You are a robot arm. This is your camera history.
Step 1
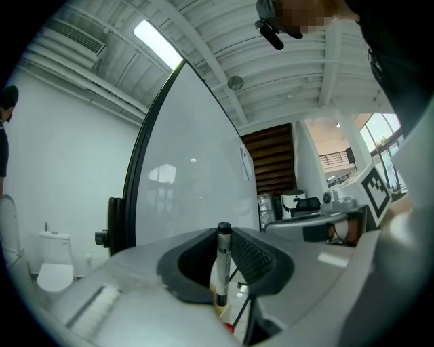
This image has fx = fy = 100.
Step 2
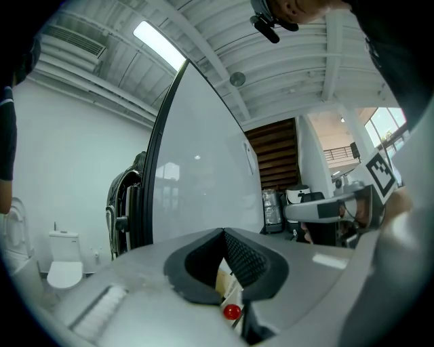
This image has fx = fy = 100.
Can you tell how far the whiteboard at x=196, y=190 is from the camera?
Around 10.2 in.
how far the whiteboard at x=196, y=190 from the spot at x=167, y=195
Around 3.4 in.
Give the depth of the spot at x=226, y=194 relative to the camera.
Around 16.0 in.
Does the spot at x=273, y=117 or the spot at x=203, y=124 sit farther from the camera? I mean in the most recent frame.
The spot at x=273, y=117.
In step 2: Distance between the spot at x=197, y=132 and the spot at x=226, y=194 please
Around 10.2 in.
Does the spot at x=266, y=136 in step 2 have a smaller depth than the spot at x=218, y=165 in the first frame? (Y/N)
N.
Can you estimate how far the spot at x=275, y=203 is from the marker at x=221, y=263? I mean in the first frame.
Around 119.8 in.
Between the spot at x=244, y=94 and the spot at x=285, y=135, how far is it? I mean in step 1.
Around 54.0 in.
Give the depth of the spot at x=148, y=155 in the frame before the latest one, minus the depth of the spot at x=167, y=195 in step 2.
-1.0 in.
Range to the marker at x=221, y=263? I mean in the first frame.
Around 3.9 in.
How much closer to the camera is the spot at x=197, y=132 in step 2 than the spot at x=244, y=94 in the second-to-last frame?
45.6 in.
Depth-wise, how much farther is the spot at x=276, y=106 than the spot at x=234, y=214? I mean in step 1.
Around 44.3 in.
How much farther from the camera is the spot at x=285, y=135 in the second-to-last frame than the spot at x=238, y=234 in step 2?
79.0 in.
